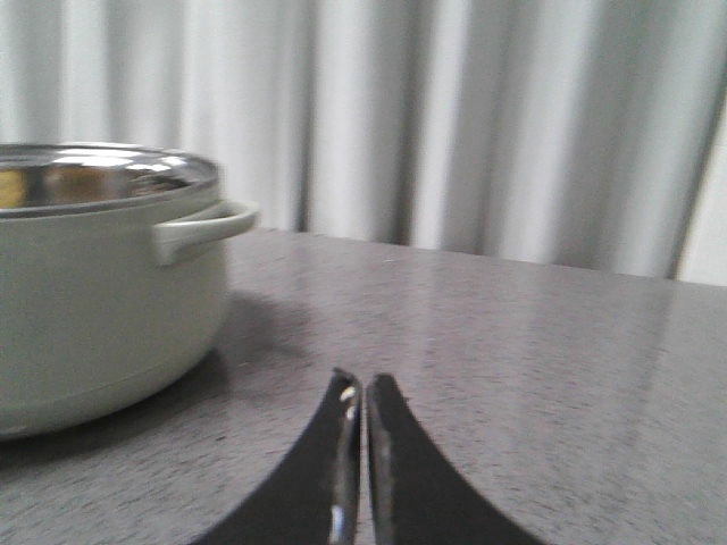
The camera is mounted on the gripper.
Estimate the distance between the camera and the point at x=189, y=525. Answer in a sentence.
I'd estimate 26.1 cm.
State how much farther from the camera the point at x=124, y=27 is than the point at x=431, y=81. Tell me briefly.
Estimated 9.8 cm.
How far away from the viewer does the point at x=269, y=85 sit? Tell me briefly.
69.4 cm, roughly.
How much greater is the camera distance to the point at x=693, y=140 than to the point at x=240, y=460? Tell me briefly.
Estimated 30.3 cm.
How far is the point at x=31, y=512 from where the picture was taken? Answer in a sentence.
The camera is 26.5 cm from the point at x=31, y=512.
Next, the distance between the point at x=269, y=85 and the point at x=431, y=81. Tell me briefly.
About 20.1 cm.
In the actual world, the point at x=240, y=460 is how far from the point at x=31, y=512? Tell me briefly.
Just about 9.9 cm.
